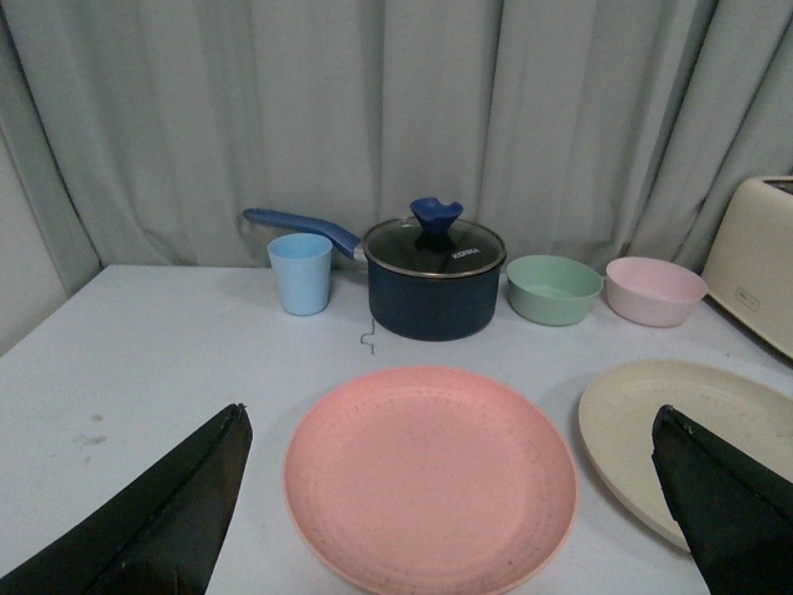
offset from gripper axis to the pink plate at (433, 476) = right 2.2 cm, down 25.9 cm
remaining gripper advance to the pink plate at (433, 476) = 20.7 cm
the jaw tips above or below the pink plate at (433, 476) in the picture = above
